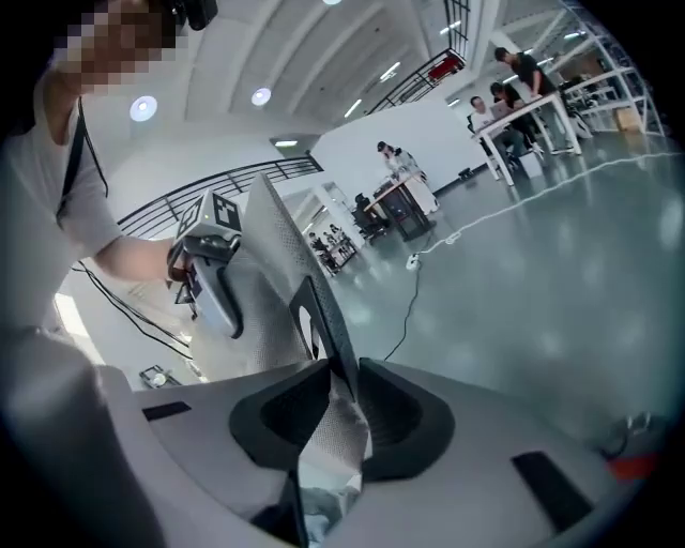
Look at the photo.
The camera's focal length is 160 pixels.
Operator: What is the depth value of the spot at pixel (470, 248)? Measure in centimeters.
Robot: 110.1 centimeters
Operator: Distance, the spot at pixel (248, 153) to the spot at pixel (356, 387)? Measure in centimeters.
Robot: 515.4 centimeters
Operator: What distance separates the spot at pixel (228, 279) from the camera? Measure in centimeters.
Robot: 16.4 centimeters
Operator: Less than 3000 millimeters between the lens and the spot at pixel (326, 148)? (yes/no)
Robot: no
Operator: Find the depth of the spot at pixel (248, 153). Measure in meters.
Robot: 3.227 meters
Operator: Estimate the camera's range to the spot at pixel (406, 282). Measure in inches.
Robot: 55.7 inches
